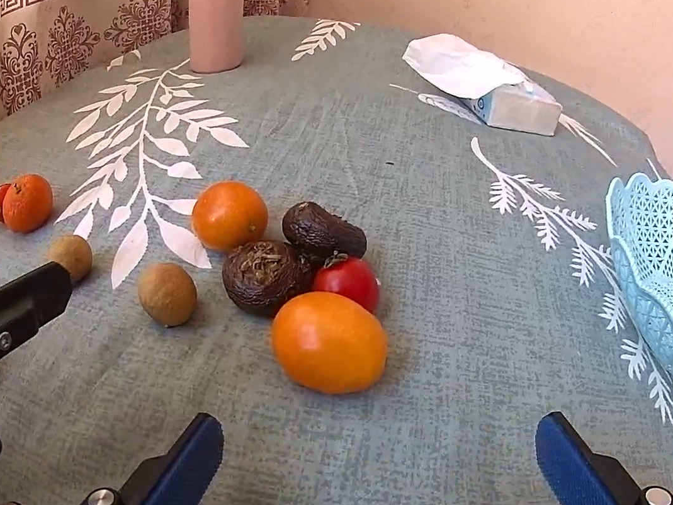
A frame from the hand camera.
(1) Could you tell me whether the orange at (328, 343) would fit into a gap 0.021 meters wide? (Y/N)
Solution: N
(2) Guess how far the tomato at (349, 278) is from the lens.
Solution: 16.2 centimeters
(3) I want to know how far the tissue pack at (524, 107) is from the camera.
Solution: 33.1 centimeters
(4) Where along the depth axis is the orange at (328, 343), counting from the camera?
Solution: 13.3 centimeters
